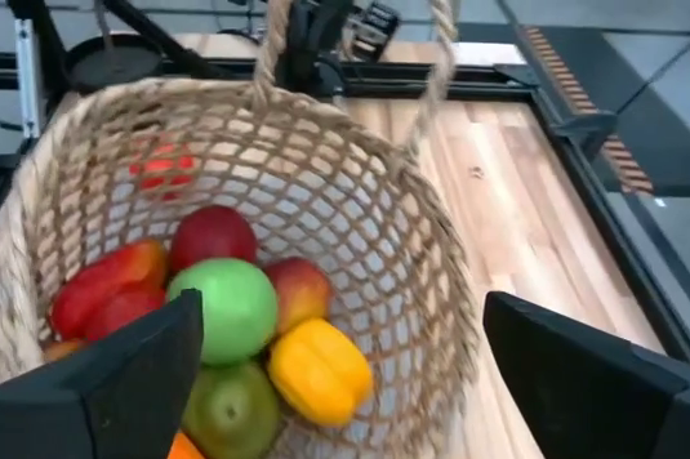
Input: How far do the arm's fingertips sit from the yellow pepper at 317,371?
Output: 21.4 cm
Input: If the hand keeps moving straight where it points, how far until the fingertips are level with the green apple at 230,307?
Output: 15.7 cm
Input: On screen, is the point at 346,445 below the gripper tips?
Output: yes
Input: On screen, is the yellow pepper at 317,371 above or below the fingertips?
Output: below
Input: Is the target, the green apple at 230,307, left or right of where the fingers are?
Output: left
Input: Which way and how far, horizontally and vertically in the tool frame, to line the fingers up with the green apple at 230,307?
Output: left 6.7 cm and down 9.3 cm
